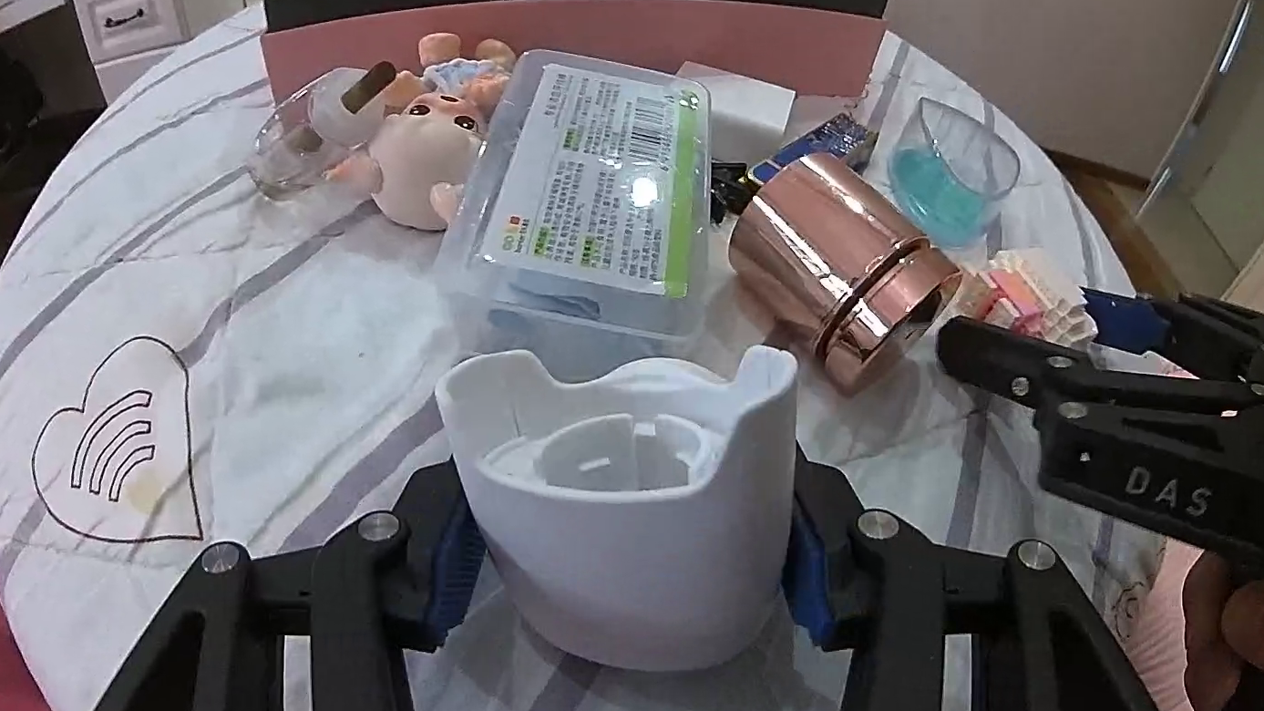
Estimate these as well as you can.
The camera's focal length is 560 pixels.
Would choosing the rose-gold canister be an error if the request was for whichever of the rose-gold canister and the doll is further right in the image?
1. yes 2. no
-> 2
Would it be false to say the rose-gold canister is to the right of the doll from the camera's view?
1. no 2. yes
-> 1
